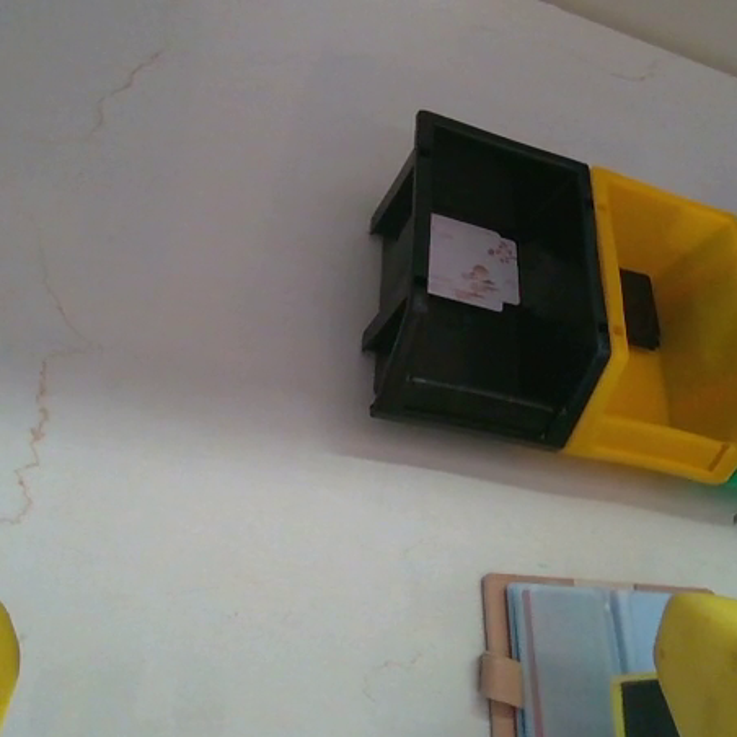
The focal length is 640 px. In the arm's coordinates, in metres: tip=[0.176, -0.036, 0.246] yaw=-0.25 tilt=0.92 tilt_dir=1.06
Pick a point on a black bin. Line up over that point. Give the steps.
Black bin: at (476, 354)
Where the gripper would land: (177, 664)
Gap right in the picture ≈ 0.174 m
Gap up in the picture ≈ 0.183 m
Picture right, in the arm's axes = (cos(yaw), sin(yaw)) = (cos(-0.25), sin(-0.25)) = (0.969, -0.247)
Picture up, in the arm's axes = (-sin(yaw), cos(yaw)) = (0.247, 0.969)
Move = gap right × picture right + gap up × picture up = 0.174 × (0.969, -0.247) + 0.183 × (0.247, 0.969) = (0.214, 0.134) m
New position = tip + move = (0.176, -0.036) + (0.214, 0.134) = (0.390, 0.098) m
Length of the move = √(0.214² + 0.134²) = 0.252 m
Lined up before moving (within 0.02 m)? 0.252 ≥ 0.02, so no
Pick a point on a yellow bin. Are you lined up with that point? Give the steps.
Yellow bin: at (679, 406)
Where the gripper would land: (177, 664)
Gap right in the picture ≈ 0.326 m
Gap up in the picture ≈ 0.162 m
Picture right, in the arm's axes = (cos(yaw), sin(yaw)) = (cos(-0.25), sin(-0.25)) = (0.969, -0.247)
Picture up, in the arm's axes = (-sin(yaw), cos(yaw)) = (0.247, 0.969)
Move = gap right × picture right + gap up × picture up = 0.326 × (0.969, -0.247) + 0.162 × (0.247, 0.969) = (0.356, 0.076) m
New position = tip + move = (0.176, -0.036) + (0.356, 0.076) = (0.532, 0.040) m
Length of the move = √(0.356² + 0.076²) = 0.364 m
Lined up (within 0.02 m)? 0.364 ≥ 0.02, so no
